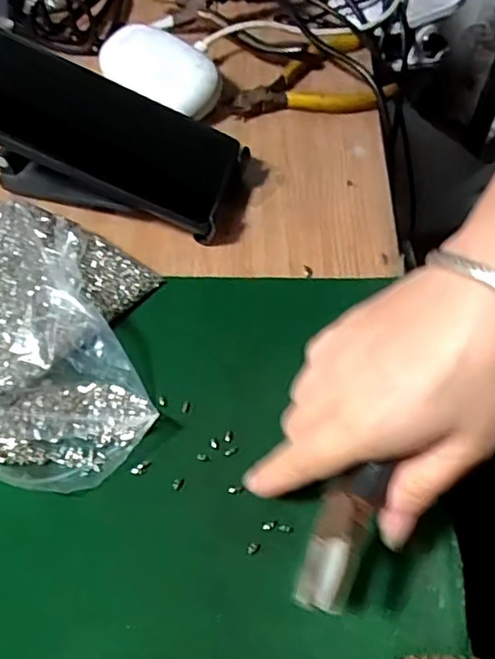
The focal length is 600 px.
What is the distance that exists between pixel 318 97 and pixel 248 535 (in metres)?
0.305

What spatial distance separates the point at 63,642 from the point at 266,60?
1.368ft

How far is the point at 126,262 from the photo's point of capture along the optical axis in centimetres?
34.8

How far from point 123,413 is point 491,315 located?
182mm

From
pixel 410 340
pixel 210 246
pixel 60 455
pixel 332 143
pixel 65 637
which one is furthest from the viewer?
pixel 332 143

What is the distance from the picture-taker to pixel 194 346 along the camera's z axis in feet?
1.090

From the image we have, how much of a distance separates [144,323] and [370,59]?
0.960 feet

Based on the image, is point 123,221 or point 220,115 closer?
point 123,221

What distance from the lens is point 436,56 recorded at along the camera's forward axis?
20.68 inches

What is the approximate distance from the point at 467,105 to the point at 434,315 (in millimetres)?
1360

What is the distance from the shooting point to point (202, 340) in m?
0.336

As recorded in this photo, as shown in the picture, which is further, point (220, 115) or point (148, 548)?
point (220, 115)

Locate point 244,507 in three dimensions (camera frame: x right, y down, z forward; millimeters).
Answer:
(-2, 85, 280)

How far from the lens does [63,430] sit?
29.9 cm

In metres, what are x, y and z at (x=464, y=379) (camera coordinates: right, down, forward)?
(0.074, 0.017, 0.207)

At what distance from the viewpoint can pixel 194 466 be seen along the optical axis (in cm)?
29.2

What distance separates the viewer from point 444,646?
0.808 ft

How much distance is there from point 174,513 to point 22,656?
3.52 inches

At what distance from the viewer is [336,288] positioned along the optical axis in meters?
0.354

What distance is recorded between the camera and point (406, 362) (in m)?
0.215

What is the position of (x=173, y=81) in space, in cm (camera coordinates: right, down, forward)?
(-5.2, -17.0, 42.5)

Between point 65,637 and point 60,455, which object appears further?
point 60,455

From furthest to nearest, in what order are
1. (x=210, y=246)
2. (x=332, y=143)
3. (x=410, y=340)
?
(x=332, y=143), (x=210, y=246), (x=410, y=340)
